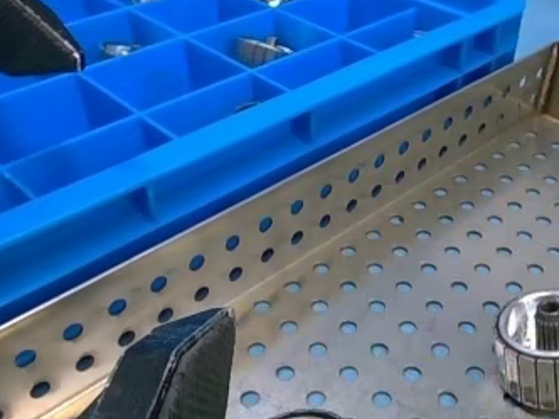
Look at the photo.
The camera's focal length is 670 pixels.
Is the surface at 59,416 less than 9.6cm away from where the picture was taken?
no
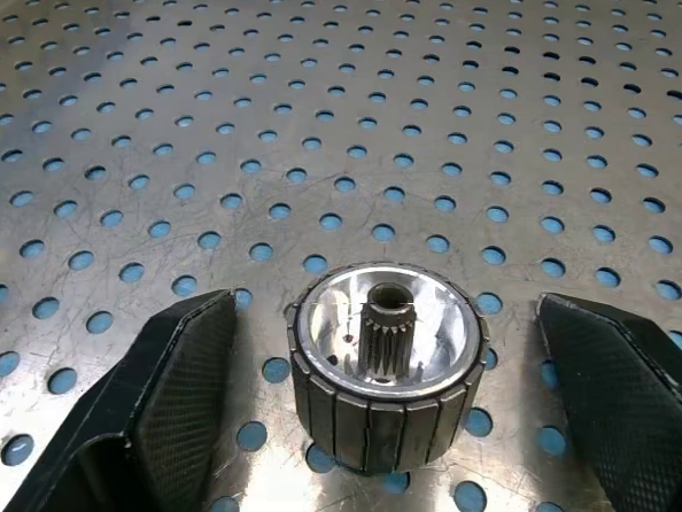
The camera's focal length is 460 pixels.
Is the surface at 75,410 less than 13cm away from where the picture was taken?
yes
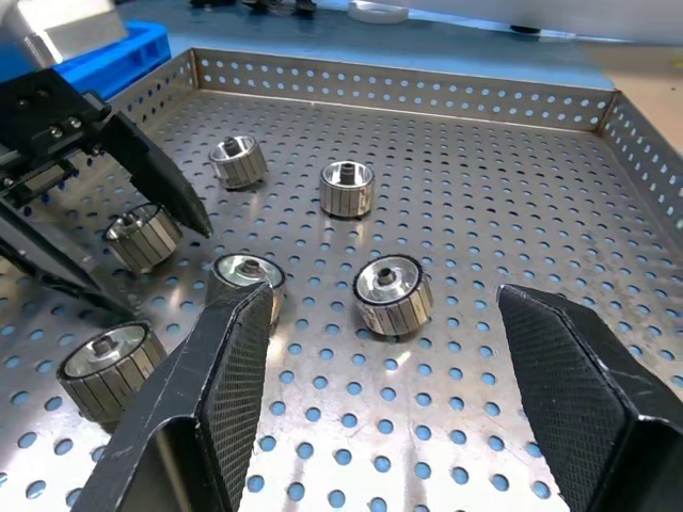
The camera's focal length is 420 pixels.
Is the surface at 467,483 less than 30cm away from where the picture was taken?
yes
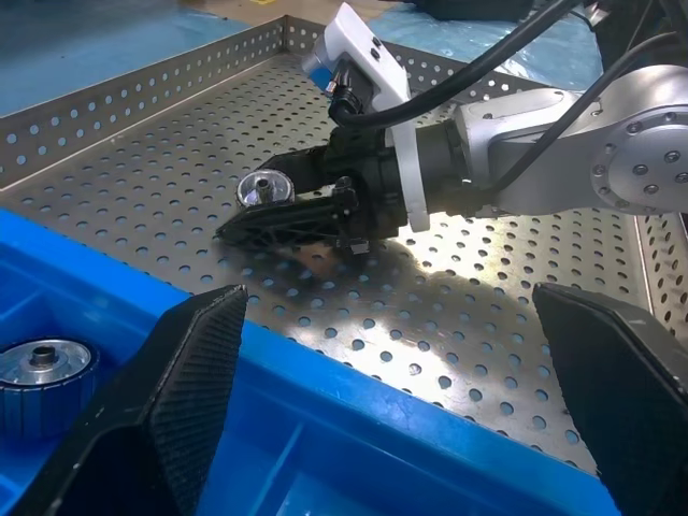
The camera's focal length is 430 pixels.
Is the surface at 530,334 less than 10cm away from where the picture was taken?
no
